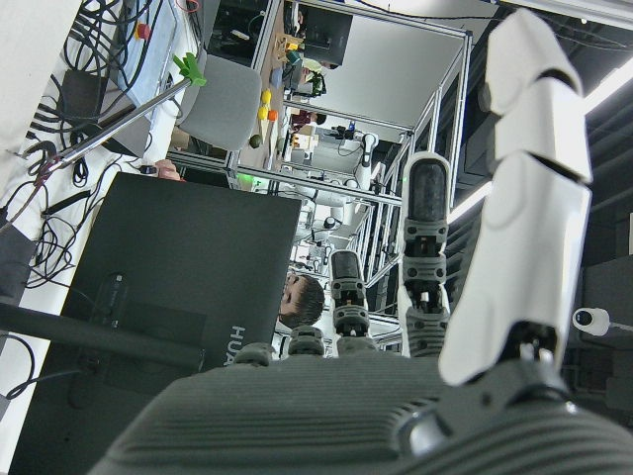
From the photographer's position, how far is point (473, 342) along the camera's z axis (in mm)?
98

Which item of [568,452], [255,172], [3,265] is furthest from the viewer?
[255,172]

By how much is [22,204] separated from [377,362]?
2.361 ft

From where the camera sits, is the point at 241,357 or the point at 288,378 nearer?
the point at 288,378

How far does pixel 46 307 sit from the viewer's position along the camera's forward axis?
2.667 ft

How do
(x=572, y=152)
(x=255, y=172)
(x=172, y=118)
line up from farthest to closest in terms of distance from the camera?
(x=255, y=172)
(x=172, y=118)
(x=572, y=152)

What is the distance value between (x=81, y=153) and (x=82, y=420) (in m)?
0.380

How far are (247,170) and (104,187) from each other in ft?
5.057

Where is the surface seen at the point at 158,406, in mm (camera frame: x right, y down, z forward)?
(-35, 36, 99)

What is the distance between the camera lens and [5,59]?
494 millimetres

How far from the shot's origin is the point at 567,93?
104 mm

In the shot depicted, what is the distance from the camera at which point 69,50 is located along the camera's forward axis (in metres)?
0.723

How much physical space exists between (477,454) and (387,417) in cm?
2.1

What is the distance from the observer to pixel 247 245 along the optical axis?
70.6cm

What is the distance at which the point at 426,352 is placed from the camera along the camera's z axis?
0.180 meters

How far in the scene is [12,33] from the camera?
0.496m

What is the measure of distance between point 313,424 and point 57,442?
0.692m

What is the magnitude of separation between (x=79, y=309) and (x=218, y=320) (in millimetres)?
211

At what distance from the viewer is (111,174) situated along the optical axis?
972 mm

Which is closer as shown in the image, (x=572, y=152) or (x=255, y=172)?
(x=572, y=152)

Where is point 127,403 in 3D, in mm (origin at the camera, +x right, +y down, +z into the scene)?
(-269, 229, 645)

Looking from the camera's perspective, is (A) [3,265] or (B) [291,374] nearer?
(B) [291,374]

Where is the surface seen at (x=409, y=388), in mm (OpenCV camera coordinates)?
(22, 35, 109)
